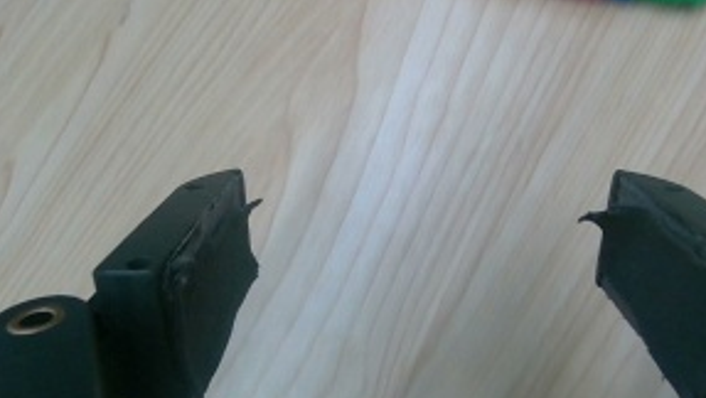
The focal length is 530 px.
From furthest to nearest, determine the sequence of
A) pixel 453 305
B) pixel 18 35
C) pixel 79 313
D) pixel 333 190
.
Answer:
pixel 18 35 > pixel 333 190 > pixel 453 305 > pixel 79 313

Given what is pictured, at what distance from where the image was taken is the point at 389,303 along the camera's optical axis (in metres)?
0.147

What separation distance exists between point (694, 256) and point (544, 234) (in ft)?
0.220

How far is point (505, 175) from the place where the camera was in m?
0.151

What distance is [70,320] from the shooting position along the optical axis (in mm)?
71

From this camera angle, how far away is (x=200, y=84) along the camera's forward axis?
7.83 inches

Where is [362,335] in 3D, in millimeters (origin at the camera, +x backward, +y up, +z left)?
(-146, -38, -3)

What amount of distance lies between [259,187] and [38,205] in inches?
3.50

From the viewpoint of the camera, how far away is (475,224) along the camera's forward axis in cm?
14.8

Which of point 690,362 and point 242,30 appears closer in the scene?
point 690,362

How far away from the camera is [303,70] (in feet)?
0.615

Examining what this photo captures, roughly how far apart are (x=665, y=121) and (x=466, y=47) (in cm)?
6.3

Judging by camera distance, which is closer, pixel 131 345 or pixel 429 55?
pixel 131 345

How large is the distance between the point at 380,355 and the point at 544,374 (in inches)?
1.69

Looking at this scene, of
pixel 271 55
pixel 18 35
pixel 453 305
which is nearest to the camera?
pixel 453 305

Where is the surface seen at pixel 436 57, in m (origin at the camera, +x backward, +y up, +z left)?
(-0.173, 0.046, -0.027)

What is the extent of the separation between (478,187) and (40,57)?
19.4 cm

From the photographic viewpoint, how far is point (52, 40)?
234mm

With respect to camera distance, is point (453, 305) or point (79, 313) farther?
point (453, 305)

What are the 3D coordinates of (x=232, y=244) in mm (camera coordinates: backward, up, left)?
(-101, -9, 22)

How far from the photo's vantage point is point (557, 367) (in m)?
0.129

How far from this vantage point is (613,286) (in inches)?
3.93

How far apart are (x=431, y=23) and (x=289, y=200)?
76mm
